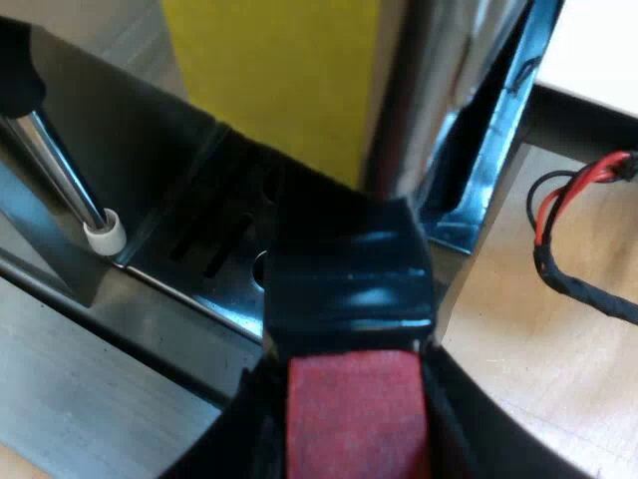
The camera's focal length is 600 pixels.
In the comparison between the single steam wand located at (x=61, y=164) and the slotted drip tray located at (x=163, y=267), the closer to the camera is the single steam wand.
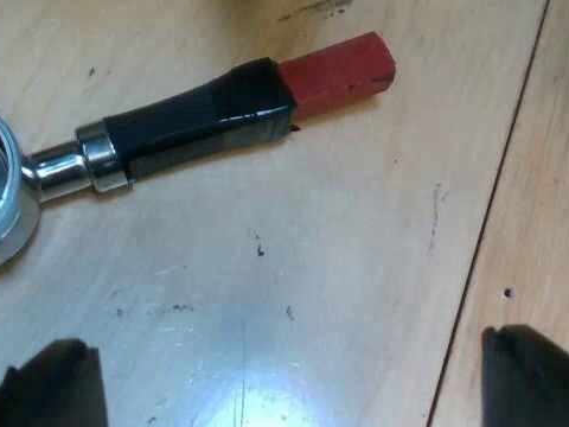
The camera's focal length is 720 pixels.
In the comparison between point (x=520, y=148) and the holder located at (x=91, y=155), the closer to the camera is the holder located at (x=91, y=155).
